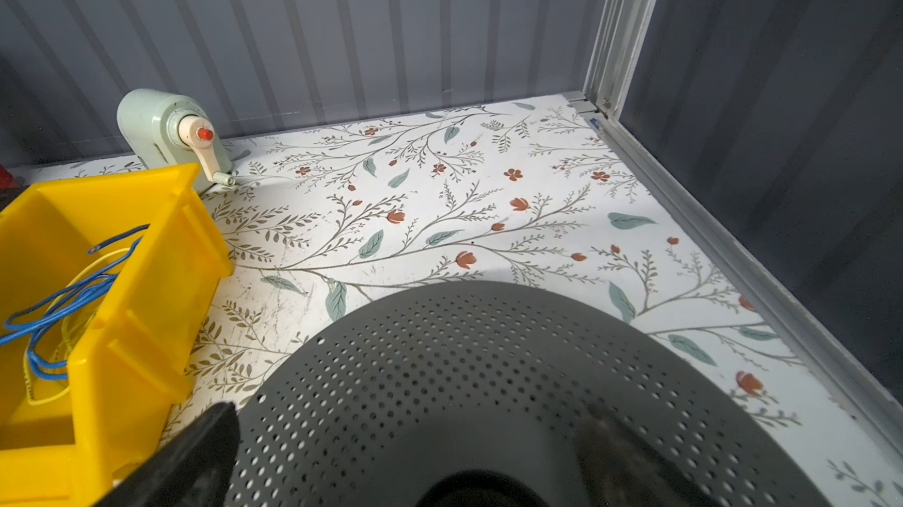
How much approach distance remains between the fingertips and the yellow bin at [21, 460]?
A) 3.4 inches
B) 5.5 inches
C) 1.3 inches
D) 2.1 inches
C)
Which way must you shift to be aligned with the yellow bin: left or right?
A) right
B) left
B)
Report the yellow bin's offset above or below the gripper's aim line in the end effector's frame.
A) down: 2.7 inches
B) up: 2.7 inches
A)
